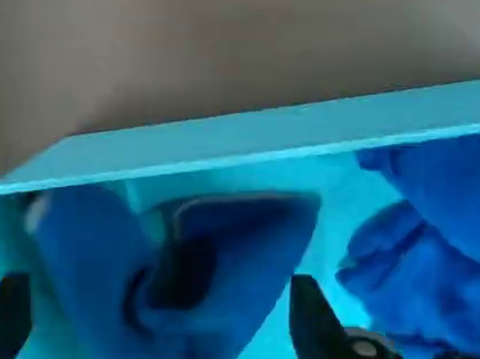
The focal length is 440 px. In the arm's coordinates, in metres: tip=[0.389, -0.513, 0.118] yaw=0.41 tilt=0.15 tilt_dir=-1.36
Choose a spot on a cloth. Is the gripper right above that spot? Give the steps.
Cloth: pixel (165, 313)
Spot straight below the gripper: (181, 169)
Gap right in the image ≈ -0.004 m
Gap up in the image ≈ -0.049 m
Image right, in the arm's axes = (cos(yaw), sin(yaw)) = (cos(0.41), sin(0.41)) = (0.917, 0.399)
Image up, in the arm's axes = (-sin(yaw), cos(yaw)) = (-0.399, 0.917)
Move = gap right · image right + gap up · image up = -0.004 · (0.917, 0.399) + (-0.049) · (-0.399, 0.917) = (0.016, -0.047) m
New position = tip + move = (0.389, -0.513) + (0.016, -0.047) = (0.405, -0.560) m
Distance to move = √(0.016² + (-0.047)²) = 0.050 m
Lined up (within 0.02 m)? 0.050 ≥ 0.02, so no
